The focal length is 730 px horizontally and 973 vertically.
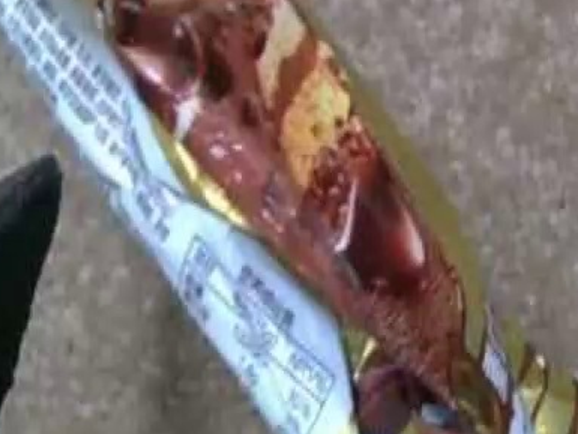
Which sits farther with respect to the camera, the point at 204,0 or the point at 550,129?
the point at 550,129

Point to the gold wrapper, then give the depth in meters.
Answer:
(270, 236), 0.120 meters

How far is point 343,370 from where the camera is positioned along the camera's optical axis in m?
0.124

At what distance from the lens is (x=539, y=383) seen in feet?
0.427

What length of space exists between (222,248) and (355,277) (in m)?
0.023

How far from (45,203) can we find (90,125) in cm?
2.1

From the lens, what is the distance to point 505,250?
14.6 cm

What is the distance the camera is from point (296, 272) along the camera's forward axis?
121mm

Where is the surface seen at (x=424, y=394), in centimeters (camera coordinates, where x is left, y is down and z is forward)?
(-2.2, 2.2, 12.1)

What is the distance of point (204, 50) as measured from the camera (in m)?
0.119

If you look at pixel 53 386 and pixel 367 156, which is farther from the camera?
pixel 53 386

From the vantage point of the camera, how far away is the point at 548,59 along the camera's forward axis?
15.1cm

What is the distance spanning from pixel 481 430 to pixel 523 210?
4.0 cm

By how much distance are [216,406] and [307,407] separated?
0.025 metres

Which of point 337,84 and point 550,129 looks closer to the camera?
point 337,84

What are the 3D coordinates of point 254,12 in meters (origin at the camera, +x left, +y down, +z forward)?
(0.006, -0.026, 0.121)

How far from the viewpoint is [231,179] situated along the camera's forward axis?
119 millimetres

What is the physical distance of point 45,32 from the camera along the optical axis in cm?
13.1
